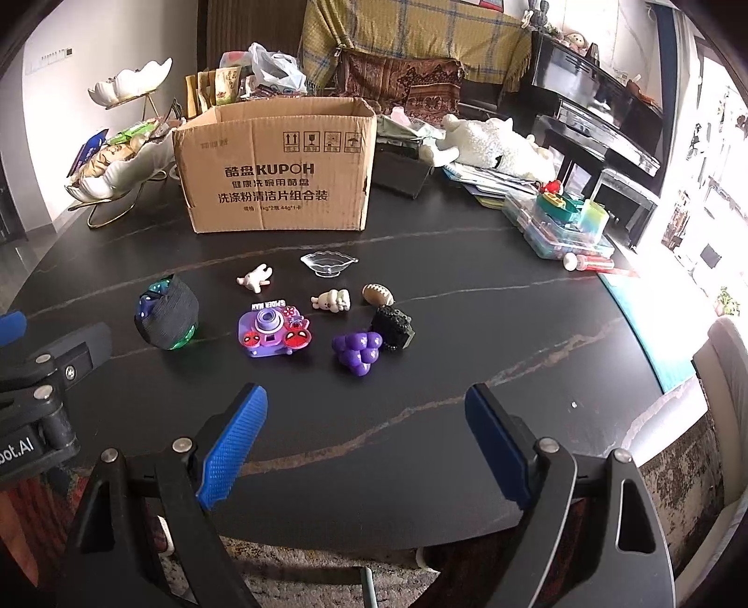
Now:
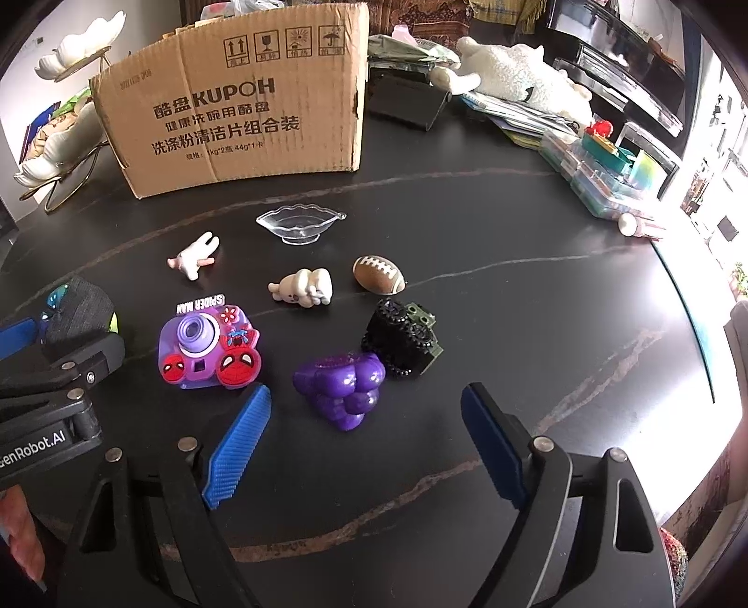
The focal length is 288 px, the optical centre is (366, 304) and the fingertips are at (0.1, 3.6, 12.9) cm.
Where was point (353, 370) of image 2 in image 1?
[366, 335]
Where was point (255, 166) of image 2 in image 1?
[294, 222]
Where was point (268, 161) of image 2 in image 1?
[303, 219]
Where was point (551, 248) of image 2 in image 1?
[501, 280]
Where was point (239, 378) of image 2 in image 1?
[298, 344]
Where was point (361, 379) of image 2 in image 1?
[370, 341]
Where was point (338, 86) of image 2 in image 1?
[355, 174]
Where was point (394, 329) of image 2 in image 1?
[387, 319]
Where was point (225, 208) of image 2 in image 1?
[272, 249]
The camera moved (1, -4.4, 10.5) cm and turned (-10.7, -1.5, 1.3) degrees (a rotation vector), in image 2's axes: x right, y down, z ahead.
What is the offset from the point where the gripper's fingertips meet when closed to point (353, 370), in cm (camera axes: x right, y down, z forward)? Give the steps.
In image 1: (366, 335)
Lens distortion: small
With the camera's turn undone = (366, 335) rotated by (10.7, 1.5, -1.3) degrees = (374, 281)
Parallax in y = 281 - 370 = -89 px
Pixels from centre = 281 - 304 = -23 px
Depth = (focal length * move down - pixels from centre * move ahead) / parallax = (288 * (-4.4) - (-23) * 10.5) / (-89) = (-1267.2 - (-241.5)) / (-89) = -1025.7 / (-89) = 11.5 cm
Right of the camera = (x - centre x) * depth / focal length = (353 - 366) * 11.5 / 288 = -0.5 cm
Down from the camera = (y - centre y) * depth / focal length = (370 - 304) * 11.5 / 288 = 2.6 cm
From the fingertips = (right, down, depth) - fingertips = (-0.5, 2.6, 11.5) - (0.1, 3.6, 12.9) = (-0.6, -1.0, -1.4) cm
Between the fingers? maybe
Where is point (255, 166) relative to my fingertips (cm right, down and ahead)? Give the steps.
In image 1: (294, 222)
Lens distortion: too large to triangulate
Depth ~ 21.5 cm
Right of the camera ~ -9.5 cm
Down from the camera ~ -11.9 cm
From the fingertips = (right, down, depth) - fingertips = (-9.5, -11.9, 21.5) - (0.1, 3.6, 12.9) = (-9.6, -15.5, 8.6) cm
Between the fingers? no
